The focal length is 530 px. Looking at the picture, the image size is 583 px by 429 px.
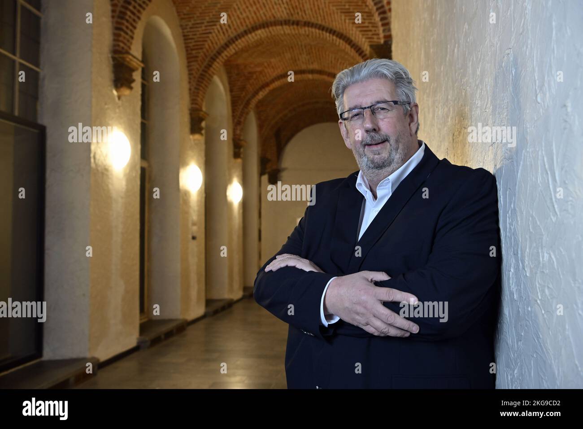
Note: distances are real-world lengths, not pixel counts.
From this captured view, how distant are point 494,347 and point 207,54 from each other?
364 inches

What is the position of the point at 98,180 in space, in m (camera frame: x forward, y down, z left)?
(6.07, -0.40, 2.23)

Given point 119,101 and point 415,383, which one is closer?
point 415,383

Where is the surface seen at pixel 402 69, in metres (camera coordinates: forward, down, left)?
(1.76, -0.49, -0.37)

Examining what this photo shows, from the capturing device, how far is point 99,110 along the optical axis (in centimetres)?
610

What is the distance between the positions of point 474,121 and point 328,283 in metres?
0.78

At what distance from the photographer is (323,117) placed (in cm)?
1922

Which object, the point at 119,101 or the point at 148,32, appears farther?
the point at 148,32

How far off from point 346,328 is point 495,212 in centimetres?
55

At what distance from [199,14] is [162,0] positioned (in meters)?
0.98

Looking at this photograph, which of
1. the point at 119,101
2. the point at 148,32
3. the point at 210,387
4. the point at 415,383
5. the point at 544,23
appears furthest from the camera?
the point at 148,32

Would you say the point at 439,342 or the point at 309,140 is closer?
the point at 439,342

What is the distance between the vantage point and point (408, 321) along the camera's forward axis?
4.69ft

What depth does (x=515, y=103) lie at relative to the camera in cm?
128

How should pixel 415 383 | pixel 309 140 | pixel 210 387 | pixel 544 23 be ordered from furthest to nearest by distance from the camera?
1. pixel 309 140
2. pixel 210 387
3. pixel 415 383
4. pixel 544 23

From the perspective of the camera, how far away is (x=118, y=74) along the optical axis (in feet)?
21.4

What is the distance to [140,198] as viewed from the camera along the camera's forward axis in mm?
8672

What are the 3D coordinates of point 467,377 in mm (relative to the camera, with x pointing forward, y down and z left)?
(1493, 462, -500)

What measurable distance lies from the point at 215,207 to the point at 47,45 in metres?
6.83

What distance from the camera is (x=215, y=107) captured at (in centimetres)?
1246

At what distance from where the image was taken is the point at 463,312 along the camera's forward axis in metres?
1.39

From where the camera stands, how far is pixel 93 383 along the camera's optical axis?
17.6 ft

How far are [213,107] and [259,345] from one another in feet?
22.1
